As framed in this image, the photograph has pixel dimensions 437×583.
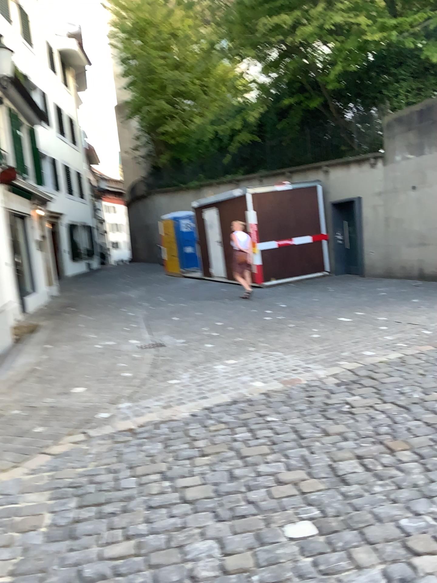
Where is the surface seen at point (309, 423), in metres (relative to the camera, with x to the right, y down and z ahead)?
(0.66, 0.99, 3.47)

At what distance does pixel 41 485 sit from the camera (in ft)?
9.71

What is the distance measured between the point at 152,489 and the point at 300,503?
845mm

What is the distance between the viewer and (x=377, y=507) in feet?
7.59

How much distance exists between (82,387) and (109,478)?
2.16 meters

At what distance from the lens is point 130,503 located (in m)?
2.62

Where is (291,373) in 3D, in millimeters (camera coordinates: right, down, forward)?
(727, 870, 4770)

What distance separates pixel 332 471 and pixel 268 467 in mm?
376

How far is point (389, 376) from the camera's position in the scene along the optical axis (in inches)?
171

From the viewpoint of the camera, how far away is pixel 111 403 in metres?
4.43

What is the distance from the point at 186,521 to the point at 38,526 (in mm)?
792

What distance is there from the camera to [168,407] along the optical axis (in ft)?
13.7

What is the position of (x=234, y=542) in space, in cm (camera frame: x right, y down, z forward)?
(8, 116, 219)

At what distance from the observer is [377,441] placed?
9.92 feet

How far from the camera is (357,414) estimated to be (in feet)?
11.6

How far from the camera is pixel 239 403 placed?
410 centimetres
